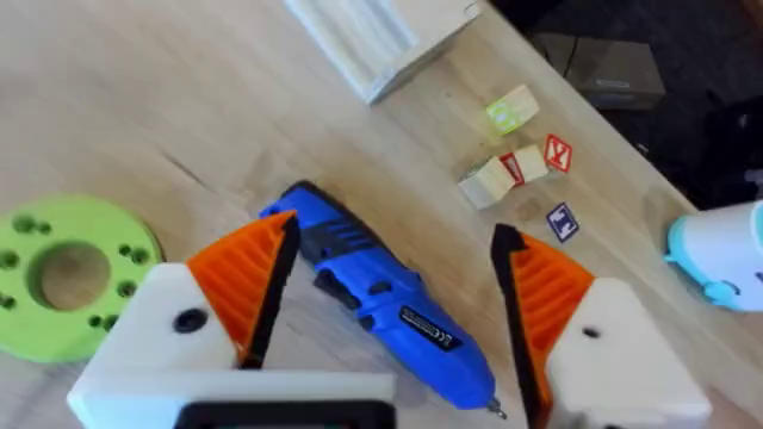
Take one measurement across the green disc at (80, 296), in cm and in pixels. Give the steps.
Actual size ≈ 8.8 cm
Edges: (80, 196), (80, 359)
Apparent size = 359 − 196 = 163 px
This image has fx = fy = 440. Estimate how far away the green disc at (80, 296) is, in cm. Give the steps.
Distance = focal length × actual size ÷ apparent size = 440 × 8.8 ÷ 163 = 23.8 cm
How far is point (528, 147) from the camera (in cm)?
38.0
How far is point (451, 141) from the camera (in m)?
0.383
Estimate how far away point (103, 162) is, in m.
0.268
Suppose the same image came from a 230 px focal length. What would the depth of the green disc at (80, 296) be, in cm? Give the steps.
Distance = focal length × actual size ÷ apparent size = 230 × 8.8 ÷ 163 = 12.4 cm
